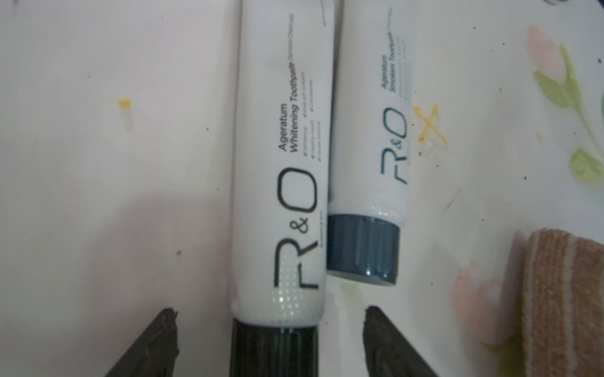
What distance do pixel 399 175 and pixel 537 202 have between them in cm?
12.7

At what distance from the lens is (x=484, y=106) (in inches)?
7.21

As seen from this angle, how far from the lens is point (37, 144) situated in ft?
0.28

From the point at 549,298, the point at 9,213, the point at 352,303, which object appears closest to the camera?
the point at 9,213

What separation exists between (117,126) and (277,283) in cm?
7.3

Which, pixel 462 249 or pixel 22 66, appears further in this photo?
pixel 462 249

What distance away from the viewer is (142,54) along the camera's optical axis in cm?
10.0

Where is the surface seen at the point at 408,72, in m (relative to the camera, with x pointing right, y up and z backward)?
(0.049, 0.051, -0.138)

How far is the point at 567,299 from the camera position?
0.15m

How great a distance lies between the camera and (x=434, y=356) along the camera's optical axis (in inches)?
5.62

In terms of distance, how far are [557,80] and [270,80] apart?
24.2cm

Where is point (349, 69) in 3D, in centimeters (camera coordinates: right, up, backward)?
(2.0, 4.9, -12.7)

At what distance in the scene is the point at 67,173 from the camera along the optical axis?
0.09 meters

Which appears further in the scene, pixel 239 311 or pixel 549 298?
pixel 549 298

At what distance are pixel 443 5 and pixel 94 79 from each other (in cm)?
19.5

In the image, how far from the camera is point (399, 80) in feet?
0.43

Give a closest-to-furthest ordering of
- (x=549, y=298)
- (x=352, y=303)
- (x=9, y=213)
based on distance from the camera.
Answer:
1. (x=9, y=213)
2. (x=352, y=303)
3. (x=549, y=298)

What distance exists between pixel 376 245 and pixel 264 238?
0.04m

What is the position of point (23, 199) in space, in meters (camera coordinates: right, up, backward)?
(-0.085, -0.003, -0.082)

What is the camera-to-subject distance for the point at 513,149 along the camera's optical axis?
18.8 centimetres

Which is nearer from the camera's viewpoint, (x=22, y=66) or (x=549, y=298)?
(x=22, y=66)

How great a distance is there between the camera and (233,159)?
10.9cm

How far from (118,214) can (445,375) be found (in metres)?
0.15
